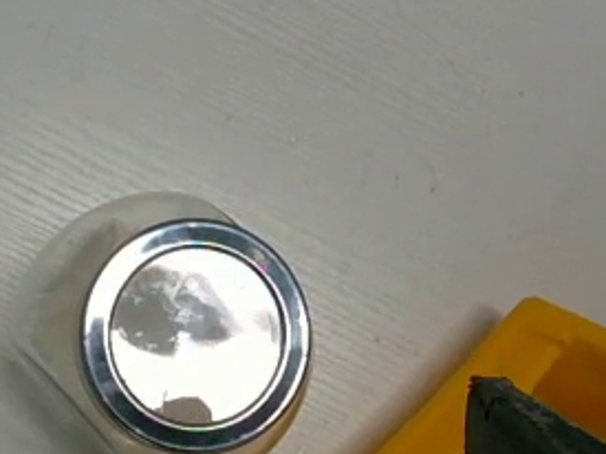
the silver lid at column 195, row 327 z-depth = 24.7 cm.
